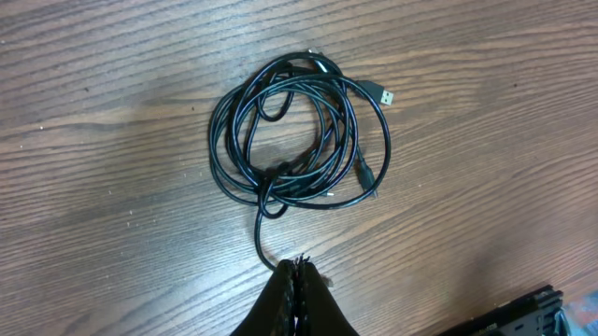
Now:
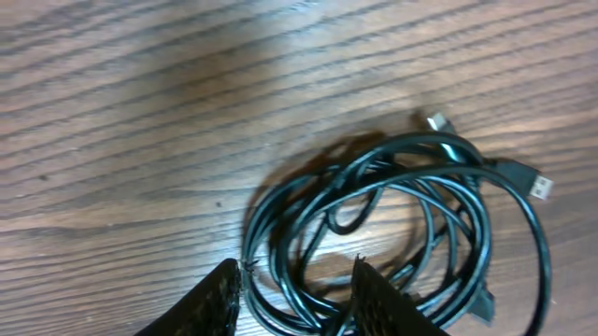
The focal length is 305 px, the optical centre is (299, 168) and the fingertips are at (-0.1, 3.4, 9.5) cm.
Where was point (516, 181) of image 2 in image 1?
[369, 91]
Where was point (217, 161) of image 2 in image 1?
[190, 80]
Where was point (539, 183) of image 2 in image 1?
[385, 94]
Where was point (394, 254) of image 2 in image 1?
[307, 146]
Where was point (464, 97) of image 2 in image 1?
[332, 43]
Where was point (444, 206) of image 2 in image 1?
[326, 101]
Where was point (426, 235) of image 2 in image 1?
[321, 126]
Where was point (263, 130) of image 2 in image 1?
[216, 61]
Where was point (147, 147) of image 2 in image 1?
[148, 71]
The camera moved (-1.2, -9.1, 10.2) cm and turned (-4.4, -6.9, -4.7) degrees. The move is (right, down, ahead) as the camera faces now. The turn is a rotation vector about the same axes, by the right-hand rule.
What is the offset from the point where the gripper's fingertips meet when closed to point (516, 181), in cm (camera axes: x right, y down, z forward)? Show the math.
Same point in image 1: (369, 91)
Lens distortion: small
Corrected for the turn = (369, 91) rotated by (4.4, 6.9, 4.7) degrees = (419, 70)
Disparity in y = 70 − 181 = -111 px
Pixels from centre = 70 − 168 = -98 px
Depth = (focal length × move down − pixels from centre × move ahead) ÷ disparity = (305 × (-9.1) − (-98) × 10.2) ÷ (-111) = (-2775.5 − (-999.6)) ÷ (-111) = -1775.9 ÷ (-111) = 16.0 cm
Right of the camera = (x − centre x) × depth ÷ focal length = (516 − 299) × 16.0 ÷ 305 = 11.4 cm
Down from the camera = (y − centre y) × depth ÷ focal length = (181 − 168) × 16.0 ÷ 305 = 0.7 cm
From the fingertips = (right, down, depth) − fingertips = (11.4, 0.7, 16.0) − (-0.1, 3.4, 9.5) = (11.5, -2.7, 6.5) cm
If I closed now, would that point be between the fingertips? no
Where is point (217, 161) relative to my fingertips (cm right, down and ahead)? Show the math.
Same point in image 1: (190, 80)
Lens distortion: small
Corrected for the turn = (190, 80) rotated by (4.4, 6.9, 4.7) degrees = (236, 50)
Disparity in y = 50 − 161 = -111 px
Pixels from centre = 50 − 168 = -118 px
Depth = (focal length × move down − pixels from centre × move ahead) ÷ disparity = (305 × (-9.1) − (-118) × 10.2) ÷ (-111) = (-2775.5 − (-1203.6)) ÷ (-111) = -1571.9 ÷ (-111) = 14.2 cm
Right of the camera = (x − centre x) × depth ÷ focal length = (217 − 299) × 14.2 ÷ 305 = -3.8 cm
Down from the camera = (y − centre y) × depth ÷ focal length = (161 − 168) × 14.2 ÷ 305 = -0.3 cm
From the fingertips = (right, down, depth) − fingertips = (-3.8, -0.3, 14.2) − (-0.1, 3.4, 9.5) = (-3.7, -3.7, 4.7) cm
If I closed now, would that point be between the fingertips? no
